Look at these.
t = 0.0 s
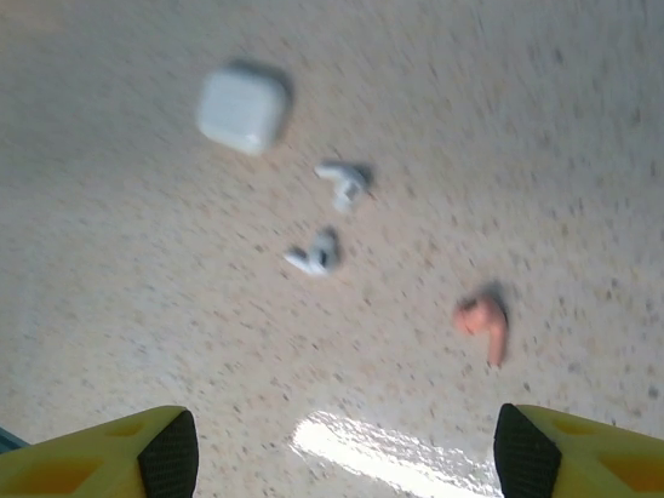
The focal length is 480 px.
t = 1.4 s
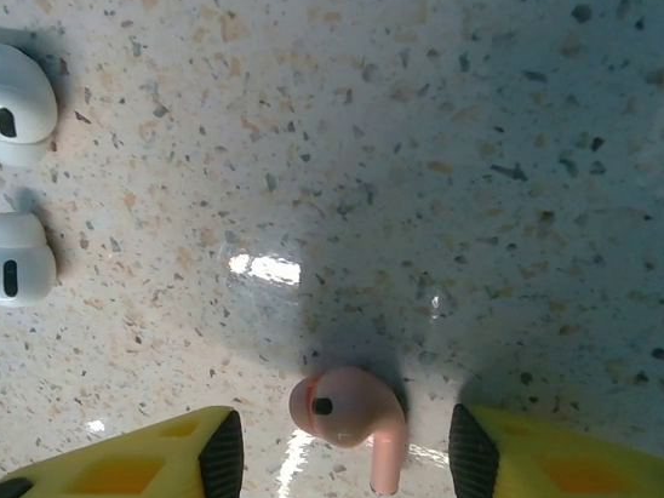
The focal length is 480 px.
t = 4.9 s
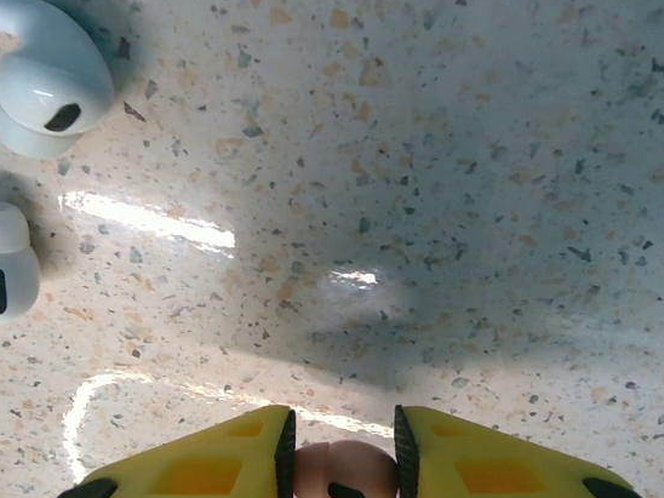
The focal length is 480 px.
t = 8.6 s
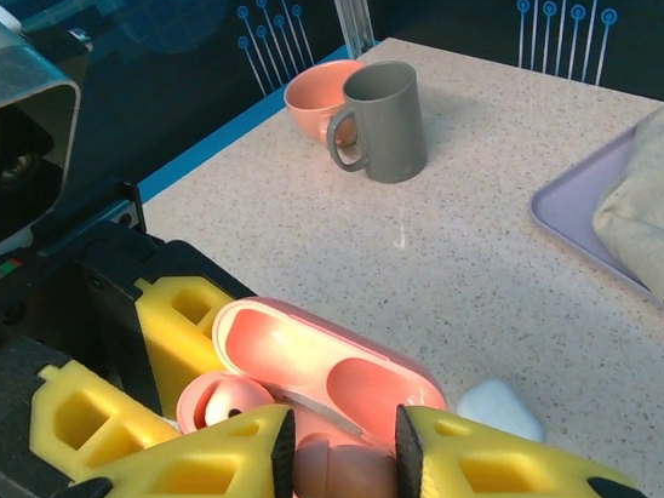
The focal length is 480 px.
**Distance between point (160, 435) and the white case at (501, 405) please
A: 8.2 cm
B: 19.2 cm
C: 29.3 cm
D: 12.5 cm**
C

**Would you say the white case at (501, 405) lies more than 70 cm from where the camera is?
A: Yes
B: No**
B

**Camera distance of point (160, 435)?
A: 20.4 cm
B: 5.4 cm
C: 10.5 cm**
C

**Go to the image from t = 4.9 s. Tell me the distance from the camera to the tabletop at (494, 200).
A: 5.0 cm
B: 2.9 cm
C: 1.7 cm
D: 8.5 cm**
D

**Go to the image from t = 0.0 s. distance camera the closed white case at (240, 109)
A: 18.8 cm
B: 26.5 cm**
B

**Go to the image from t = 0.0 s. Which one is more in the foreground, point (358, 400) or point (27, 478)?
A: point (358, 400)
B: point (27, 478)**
B

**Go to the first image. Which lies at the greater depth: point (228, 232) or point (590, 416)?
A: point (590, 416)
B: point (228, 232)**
B

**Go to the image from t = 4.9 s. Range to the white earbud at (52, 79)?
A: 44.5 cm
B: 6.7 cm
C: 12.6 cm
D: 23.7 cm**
B

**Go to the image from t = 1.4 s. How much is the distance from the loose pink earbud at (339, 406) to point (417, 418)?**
1.9 cm.

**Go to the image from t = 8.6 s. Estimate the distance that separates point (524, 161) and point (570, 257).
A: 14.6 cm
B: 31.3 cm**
A

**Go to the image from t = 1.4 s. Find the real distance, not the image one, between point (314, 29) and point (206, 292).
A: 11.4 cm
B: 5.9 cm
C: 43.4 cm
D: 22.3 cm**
B

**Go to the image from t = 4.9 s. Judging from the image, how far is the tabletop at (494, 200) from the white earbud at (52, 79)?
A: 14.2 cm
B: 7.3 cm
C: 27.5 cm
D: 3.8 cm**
B

